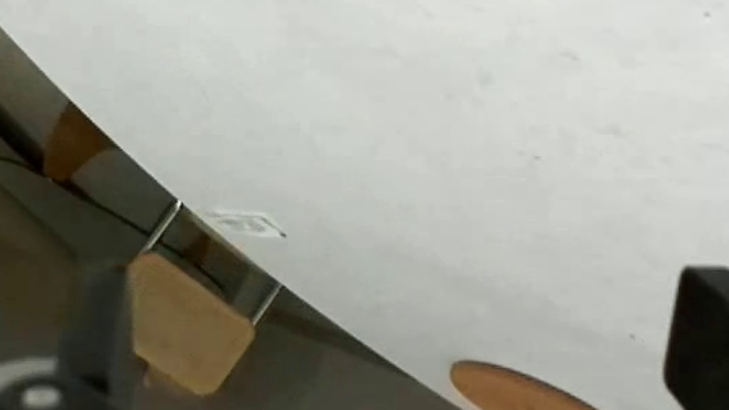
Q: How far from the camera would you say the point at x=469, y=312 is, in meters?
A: 0.916 meters or so.
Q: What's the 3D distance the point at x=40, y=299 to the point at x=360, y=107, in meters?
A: Looks like 5.572 meters.
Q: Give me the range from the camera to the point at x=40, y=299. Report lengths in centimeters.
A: Maybe 581.4 centimeters.
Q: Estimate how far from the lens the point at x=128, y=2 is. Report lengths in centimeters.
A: It's roughly 64.1 centimeters from the lens.
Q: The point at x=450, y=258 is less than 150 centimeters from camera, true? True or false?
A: True.
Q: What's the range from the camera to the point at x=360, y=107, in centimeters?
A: 63.4 centimeters from the camera.
